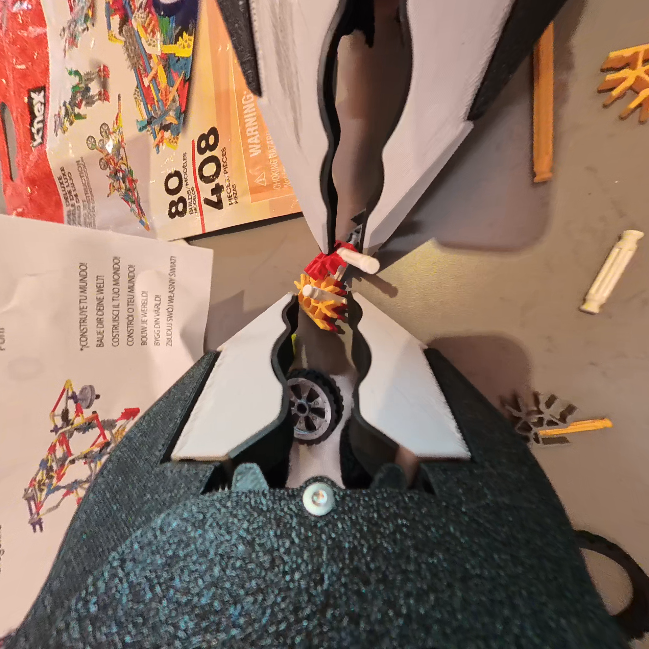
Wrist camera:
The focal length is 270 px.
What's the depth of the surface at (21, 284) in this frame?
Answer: 72 mm
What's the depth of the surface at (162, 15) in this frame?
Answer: 179 mm
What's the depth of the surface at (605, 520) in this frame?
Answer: 119 mm
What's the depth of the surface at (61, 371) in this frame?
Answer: 79 mm
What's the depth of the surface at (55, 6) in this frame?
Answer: 221 mm
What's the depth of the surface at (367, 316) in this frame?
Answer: 111 mm
